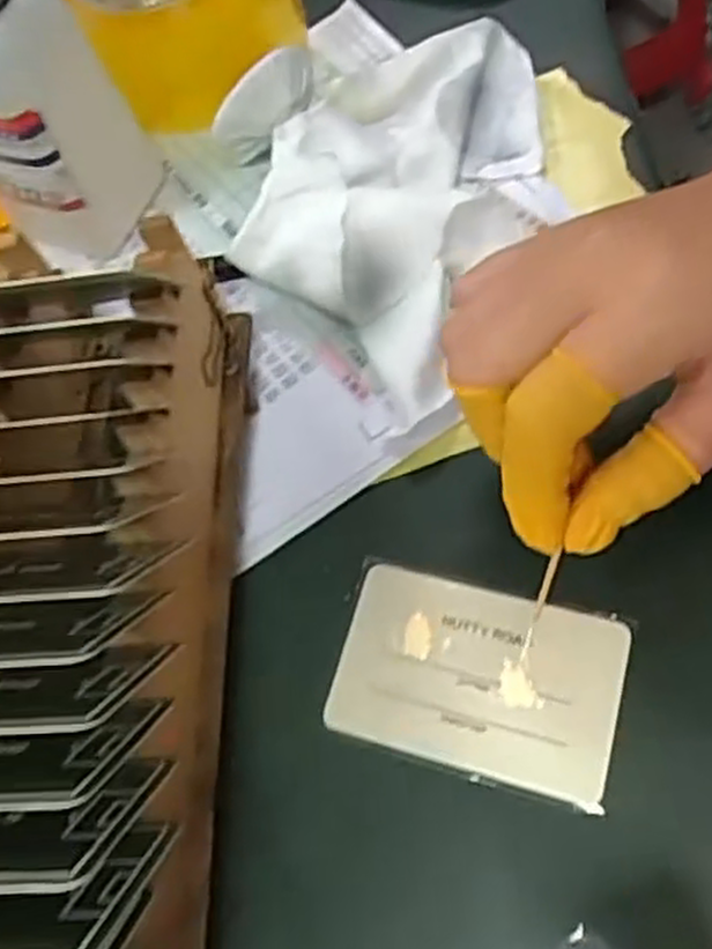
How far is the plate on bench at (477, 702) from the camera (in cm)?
27.4
